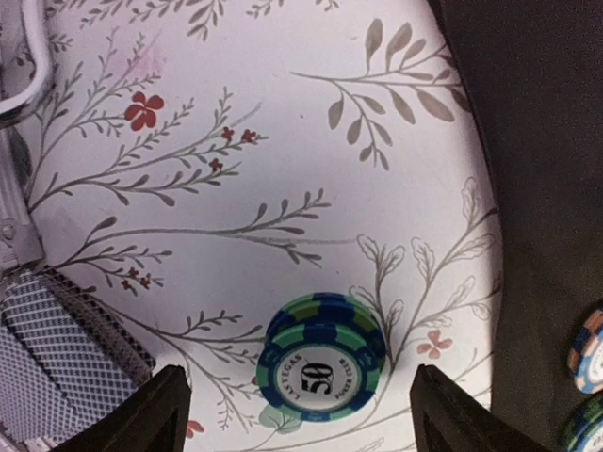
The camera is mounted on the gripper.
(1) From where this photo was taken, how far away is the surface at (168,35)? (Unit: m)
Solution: 0.089 m
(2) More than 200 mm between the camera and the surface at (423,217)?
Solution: no
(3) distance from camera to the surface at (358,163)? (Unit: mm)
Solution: 92 mm
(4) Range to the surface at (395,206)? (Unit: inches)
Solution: 3.7 in
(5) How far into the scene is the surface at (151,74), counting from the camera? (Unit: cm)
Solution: 9.2 cm
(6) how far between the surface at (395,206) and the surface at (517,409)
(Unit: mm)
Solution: 108 mm
